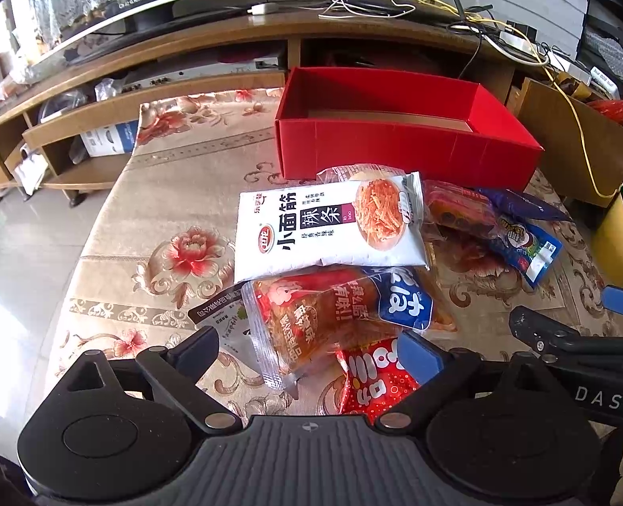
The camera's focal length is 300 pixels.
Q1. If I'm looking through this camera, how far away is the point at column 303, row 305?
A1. It's 6.1 inches away.

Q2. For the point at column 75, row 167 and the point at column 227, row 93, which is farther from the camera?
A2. The more distant is the point at column 75, row 167.

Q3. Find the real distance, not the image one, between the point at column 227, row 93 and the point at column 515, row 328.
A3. That's roughly 18.2 inches.

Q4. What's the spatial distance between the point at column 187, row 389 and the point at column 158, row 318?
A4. My estimate is 6.0 inches.

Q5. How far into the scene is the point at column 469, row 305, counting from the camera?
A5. Roughly 8.3 inches from the viewpoint.

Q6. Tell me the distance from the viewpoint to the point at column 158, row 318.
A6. The point at column 158, row 318 sits about 7.9 inches away.

